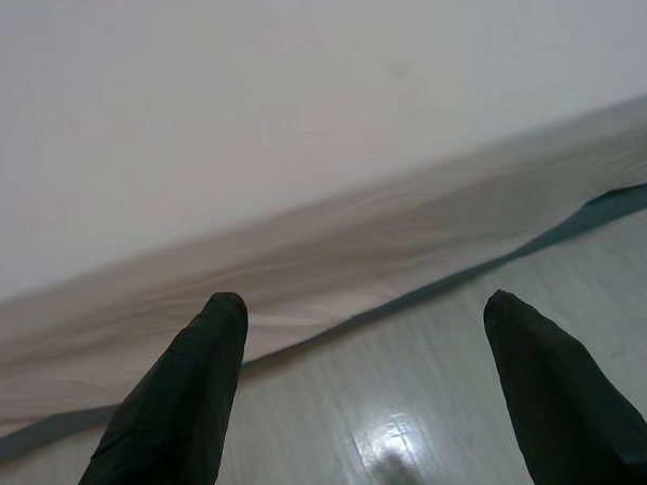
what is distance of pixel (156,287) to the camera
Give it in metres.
Depth: 0.327 metres.
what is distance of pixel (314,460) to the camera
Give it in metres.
Depth: 0.638 metres.
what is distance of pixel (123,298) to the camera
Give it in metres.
Depth: 0.321 metres.
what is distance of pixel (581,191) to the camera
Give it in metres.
Depth: 0.498 metres.
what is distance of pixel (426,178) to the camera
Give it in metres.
Depth: 0.373 metres.
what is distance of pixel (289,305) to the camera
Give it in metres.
Depth: 0.434 metres.
